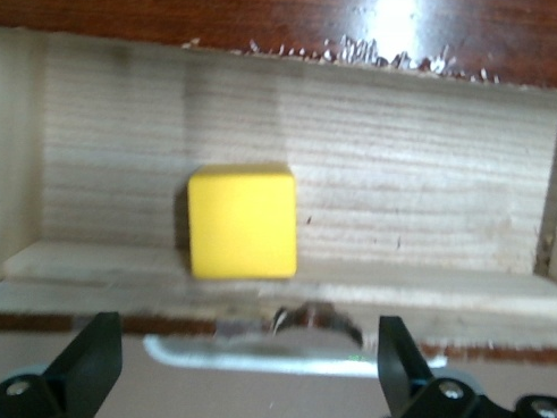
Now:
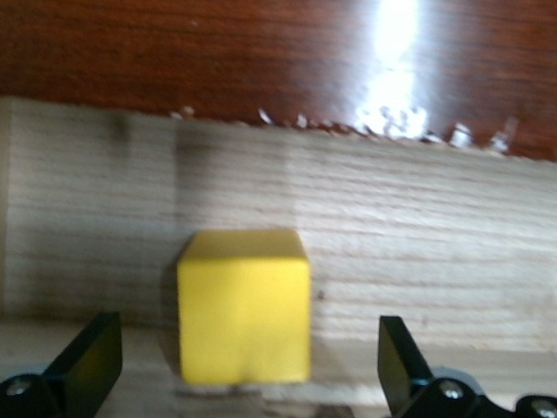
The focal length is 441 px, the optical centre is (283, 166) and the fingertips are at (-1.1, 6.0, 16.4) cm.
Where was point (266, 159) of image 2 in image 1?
[260, 103]
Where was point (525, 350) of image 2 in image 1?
[486, 269]
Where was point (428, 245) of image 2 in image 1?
[400, 178]
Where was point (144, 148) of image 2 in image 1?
[158, 94]
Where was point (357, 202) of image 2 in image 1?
[339, 140]
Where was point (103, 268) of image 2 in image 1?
[125, 197]
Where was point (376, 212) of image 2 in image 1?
[355, 149]
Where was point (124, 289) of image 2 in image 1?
[142, 215]
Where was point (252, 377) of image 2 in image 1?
[249, 275]
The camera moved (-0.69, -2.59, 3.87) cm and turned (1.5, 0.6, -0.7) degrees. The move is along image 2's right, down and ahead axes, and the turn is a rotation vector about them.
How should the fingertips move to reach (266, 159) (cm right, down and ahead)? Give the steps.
Same point in image 1: (260, 103)
Lens distortion: small
Without the rotation = (260, 103) rotated by (-1.5, -0.6, 0.7) degrees = (256, 114)
Disparity in y = 114 − 159 = -45 px
Pixels from centre = 114 − 166 = -52 px
Depth = (focal length × move down − pixels from centre × move ahead) ÷ disparity = (441 × (-2.59) − (-52) × 3.87) ÷ (-45) = (-1142.19 − (-201.24)) ÷ (-45) = -940.95 ÷ (-45) = 20.9 cm
Right of the camera = (x − centre x) × depth ÷ focal length = (266 − 283) × 20.9 ÷ 441 = -0.8 cm
Down from the camera = (y − centre y) × depth ÷ focal length = (159 − 166) × 20.9 ÷ 441 = -0.3 cm
From the fingertips = (right, down, depth) − fingertips = (-0.8, -0.3, 20.9) − (-1.1, 6.0, 16.4) = (0.3, -6.3, 4.5) cm
Between the fingers? no
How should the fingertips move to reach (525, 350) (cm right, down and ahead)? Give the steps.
Same point in image 1: (486, 269)
Lens distortion: small
Without the rotation = (486, 269) rotated by (-1.5, -0.6, 0.7) degrees = (480, 283)
Disparity in y = 283 − 350 = -67 px
Pixels from centre = 283 − 166 = 117 px
Depth = (focal length × move down − pixels from centre × move ahead) ÷ disparity = (441 × (-2.59) − 117 × 3.87) ÷ (-67) = (-1142.19 − 452.79) ÷ (-67) = -1594.98 ÷ (-67) = 23.8 cm
Right of the camera ≈ 13.3 cm
Down from the camera ≈ 10.0 cm
From the fingertips = (right, down, depth) − fingertips = (13.3, 10.0, 23.8) − (-1.1, 6.0, 16.4) = (14.4, 4.0, 7.4) cm
Between the fingers? no
